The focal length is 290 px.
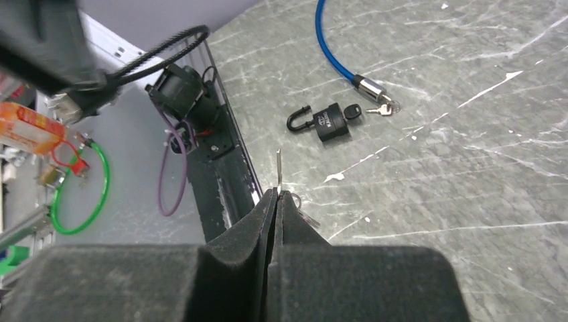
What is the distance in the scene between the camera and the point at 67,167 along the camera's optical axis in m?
0.723

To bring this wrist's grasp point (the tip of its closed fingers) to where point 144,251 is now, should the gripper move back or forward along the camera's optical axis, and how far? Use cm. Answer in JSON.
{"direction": "back", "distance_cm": 11.6}

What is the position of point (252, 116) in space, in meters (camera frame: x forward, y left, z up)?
(0.577, 0.074, 0.086)

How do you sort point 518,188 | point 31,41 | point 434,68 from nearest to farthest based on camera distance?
point 31,41, point 518,188, point 434,68

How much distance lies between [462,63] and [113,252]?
1.764 feet

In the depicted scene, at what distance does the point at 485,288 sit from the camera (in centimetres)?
33.9

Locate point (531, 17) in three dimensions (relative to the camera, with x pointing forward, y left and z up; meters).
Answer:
(0.440, -0.371, 0.218)

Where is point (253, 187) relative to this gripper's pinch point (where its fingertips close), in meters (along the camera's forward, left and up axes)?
(0.363, 0.057, -0.030)

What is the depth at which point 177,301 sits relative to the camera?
0.098 feet

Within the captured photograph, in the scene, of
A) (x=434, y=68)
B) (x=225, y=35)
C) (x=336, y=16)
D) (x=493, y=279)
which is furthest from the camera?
(x=225, y=35)

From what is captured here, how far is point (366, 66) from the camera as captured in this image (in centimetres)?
52.0

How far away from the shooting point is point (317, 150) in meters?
0.493

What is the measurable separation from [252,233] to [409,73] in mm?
477

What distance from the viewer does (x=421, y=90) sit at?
463mm

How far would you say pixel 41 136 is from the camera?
747 millimetres

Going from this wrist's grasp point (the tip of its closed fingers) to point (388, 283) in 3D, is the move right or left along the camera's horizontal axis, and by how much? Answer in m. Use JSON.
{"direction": "right", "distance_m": 0.016}

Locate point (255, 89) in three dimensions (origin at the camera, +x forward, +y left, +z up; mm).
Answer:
(602, 70, 145)

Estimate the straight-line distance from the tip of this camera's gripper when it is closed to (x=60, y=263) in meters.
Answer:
0.119

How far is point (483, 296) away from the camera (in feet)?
1.104

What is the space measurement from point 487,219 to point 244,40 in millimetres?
590

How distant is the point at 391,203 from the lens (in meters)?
0.415

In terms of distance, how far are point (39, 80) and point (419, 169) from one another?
1.387 feet

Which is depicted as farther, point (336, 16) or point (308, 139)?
point (336, 16)

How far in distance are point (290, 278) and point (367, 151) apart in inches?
17.53

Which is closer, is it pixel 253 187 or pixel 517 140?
pixel 517 140

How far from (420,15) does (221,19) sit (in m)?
0.487
